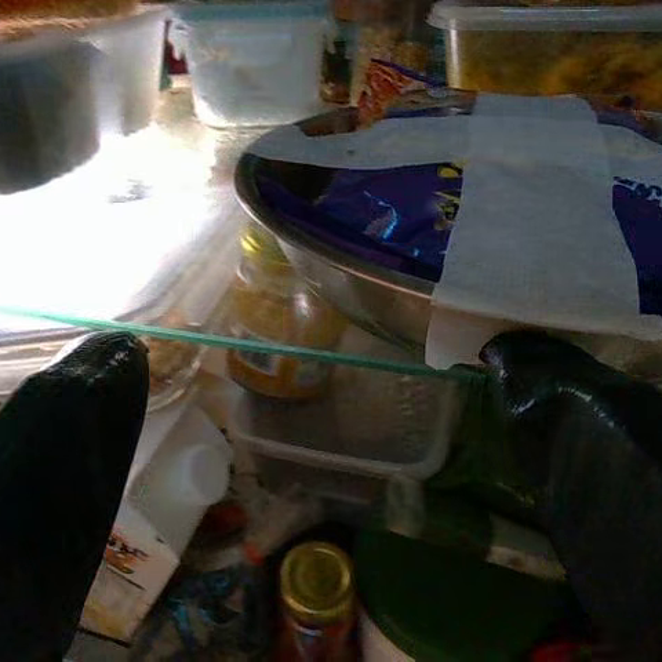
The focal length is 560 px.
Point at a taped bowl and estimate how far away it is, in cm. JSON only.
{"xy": [490, 222], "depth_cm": 11.6}
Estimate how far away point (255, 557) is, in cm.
29.3
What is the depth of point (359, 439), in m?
0.281
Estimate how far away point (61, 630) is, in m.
0.068
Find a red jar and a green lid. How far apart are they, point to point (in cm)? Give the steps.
Red jar: at (313, 607), depth ≈ 26.0 cm
Green lid: at (448, 636), depth ≈ 26.2 cm
Offset in the image plane ≈ 6.6 cm
Depth offset = 26.2 − 26.0 = 0.2 cm
Straight-line distance = √(offset in the image plane² + depth offset²) = √(6.6² + 0.2²) = 6.6 cm
